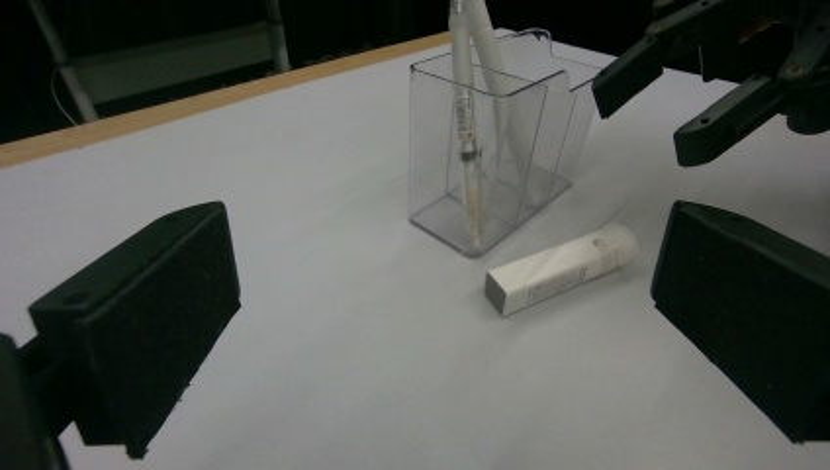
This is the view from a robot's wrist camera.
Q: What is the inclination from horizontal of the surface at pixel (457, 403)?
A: 0 degrees
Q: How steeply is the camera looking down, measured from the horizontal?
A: 39 degrees
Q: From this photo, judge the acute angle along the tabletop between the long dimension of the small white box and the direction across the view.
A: 23 degrees
